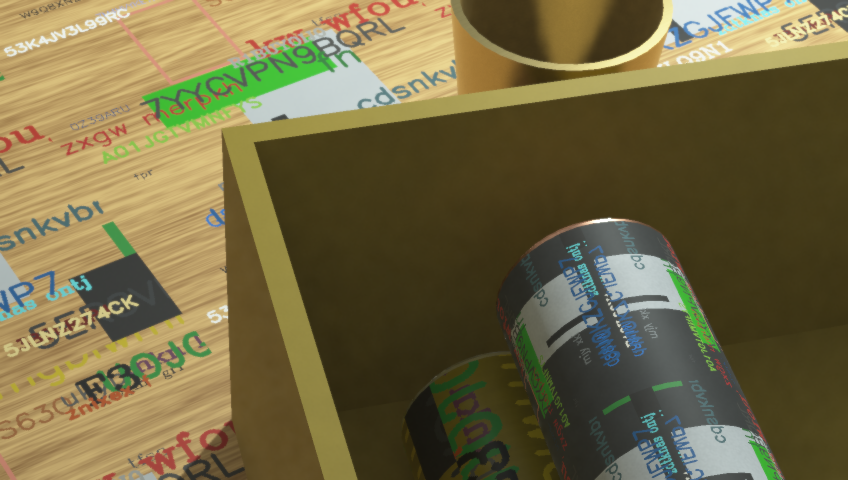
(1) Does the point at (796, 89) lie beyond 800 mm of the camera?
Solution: No.
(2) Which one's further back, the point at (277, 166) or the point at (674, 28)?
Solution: That's the point at (674, 28).
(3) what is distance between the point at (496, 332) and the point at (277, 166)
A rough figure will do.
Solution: My estimate is 107 mm.
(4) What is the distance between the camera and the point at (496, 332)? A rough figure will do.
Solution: About 632 mm from the camera.
